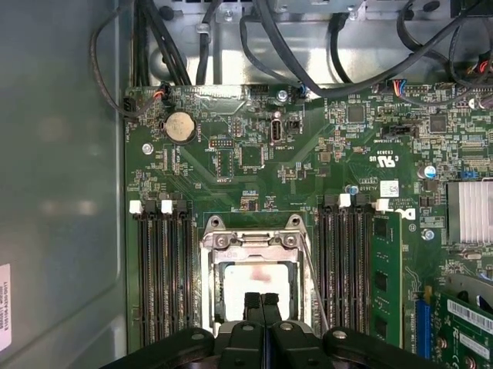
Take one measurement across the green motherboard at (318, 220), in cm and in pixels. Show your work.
Real size ≈ 22.5 cm
Opposite edges: (127, 216), (449, 223)
Apparent size = √((449 - 127)² + (223 - 216)²) = 322 px
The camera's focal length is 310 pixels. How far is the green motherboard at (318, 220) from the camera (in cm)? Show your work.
Depth = focal length × real size / apparent size = 310 × 22.5 / 322 = 21.7 cm
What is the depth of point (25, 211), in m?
0.120
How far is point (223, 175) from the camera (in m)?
0.212
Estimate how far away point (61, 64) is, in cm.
14.7
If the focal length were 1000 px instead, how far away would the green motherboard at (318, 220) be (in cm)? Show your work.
Depth = focal length × real size / apparent size = 1000 × 22.5 / 322 = 69.9 cm
